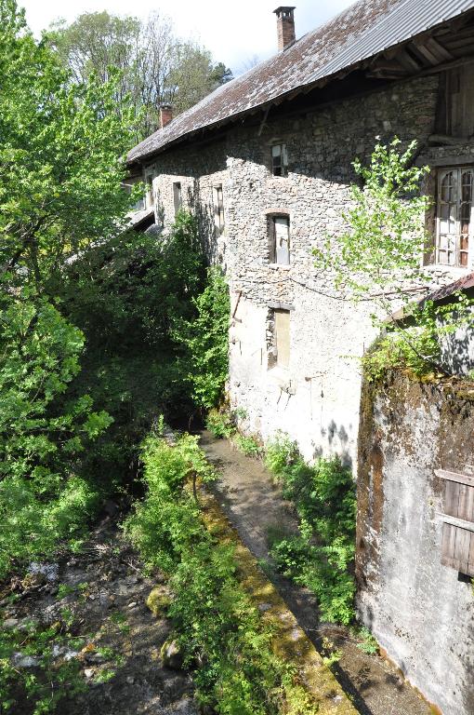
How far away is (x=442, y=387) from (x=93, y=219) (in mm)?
8757

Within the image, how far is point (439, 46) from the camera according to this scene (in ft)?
21.6

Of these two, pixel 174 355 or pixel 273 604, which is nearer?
pixel 273 604

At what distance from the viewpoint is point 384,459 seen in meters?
6.34

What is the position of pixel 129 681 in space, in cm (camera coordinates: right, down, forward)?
(-143, 432, 718)

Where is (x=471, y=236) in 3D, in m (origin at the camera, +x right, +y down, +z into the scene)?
(2.99, -1.53, 6.86)

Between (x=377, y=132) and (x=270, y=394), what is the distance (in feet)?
18.2

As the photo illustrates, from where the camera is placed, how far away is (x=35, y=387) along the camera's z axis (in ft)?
24.0

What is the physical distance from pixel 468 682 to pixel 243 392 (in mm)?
7701

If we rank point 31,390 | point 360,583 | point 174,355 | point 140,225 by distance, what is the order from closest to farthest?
1. point 360,583
2. point 31,390
3. point 174,355
4. point 140,225

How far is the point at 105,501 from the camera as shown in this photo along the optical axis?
11.0 m

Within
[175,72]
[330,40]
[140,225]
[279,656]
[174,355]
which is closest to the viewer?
[279,656]

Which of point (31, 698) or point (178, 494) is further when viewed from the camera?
point (178, 494)

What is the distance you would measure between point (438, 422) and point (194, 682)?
453 centimetres

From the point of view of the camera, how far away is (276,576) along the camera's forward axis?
806 centimetres

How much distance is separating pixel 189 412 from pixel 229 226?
15.2 ft

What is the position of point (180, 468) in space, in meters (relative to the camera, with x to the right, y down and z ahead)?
(-0.98, 1.94, 9.39)

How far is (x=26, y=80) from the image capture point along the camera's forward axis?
428 inches

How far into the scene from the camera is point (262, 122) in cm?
999

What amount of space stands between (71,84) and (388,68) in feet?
26.9

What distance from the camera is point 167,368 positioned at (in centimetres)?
1310

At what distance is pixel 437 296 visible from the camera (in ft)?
19.3

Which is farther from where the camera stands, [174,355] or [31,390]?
[174,355]
